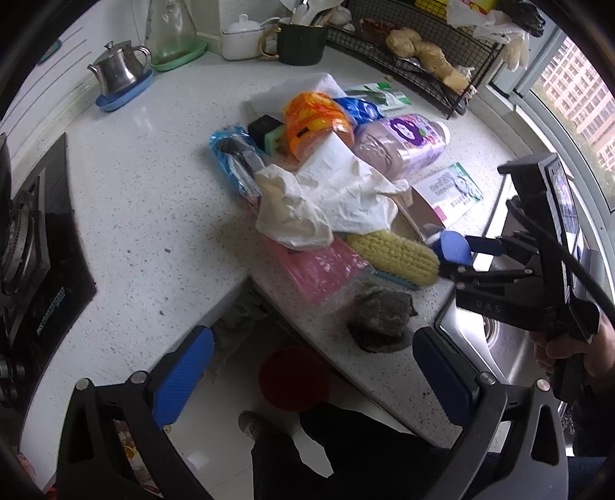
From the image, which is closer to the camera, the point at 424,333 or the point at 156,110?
the point at 424,333

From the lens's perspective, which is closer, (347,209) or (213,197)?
(347,209)

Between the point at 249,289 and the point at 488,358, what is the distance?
267 mm

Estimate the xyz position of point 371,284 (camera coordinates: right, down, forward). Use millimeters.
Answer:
(54, 23, 201)

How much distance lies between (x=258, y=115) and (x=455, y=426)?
43.0cm

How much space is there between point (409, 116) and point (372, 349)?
250 mm

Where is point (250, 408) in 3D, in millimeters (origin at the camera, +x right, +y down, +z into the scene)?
(-241, 599, 770)

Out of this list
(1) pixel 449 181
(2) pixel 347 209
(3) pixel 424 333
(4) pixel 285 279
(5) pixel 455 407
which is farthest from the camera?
(1) pixel 449 181

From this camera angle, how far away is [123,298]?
165 millimetres

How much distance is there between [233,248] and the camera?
0.196m

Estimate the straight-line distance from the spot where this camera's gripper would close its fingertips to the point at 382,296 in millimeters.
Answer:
67

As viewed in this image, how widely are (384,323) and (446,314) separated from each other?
8.8 centimetres

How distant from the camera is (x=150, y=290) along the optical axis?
0.173 m

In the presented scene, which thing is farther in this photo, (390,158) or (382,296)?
(390,158)

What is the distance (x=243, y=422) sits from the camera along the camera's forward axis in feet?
2.400

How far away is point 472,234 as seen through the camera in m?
0.236

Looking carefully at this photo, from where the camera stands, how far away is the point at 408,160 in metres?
0.200

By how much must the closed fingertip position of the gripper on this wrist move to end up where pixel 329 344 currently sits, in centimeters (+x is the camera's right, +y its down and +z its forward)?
(1.6, 3.6, 5.0)

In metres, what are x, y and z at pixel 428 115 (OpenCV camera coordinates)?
(0.203, -0.245, 0.311)

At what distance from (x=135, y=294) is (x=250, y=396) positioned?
0.806 m

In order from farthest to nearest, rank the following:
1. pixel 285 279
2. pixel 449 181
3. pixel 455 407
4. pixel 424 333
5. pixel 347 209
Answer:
pixel 449 181 → pixel 285 279 → pixel 347 209 → pixel 424 333 → pixel 455 407

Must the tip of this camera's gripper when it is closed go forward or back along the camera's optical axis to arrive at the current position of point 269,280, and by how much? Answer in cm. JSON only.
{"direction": "forward", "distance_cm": 6.1}

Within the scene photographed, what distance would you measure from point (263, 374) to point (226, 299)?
0.615 metres

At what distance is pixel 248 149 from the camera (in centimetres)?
20.7

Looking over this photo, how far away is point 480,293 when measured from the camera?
0.140 m

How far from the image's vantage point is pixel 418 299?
0.201 m

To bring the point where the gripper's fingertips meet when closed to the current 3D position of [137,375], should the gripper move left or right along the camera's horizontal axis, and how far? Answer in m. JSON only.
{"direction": "left", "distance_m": 0.066}
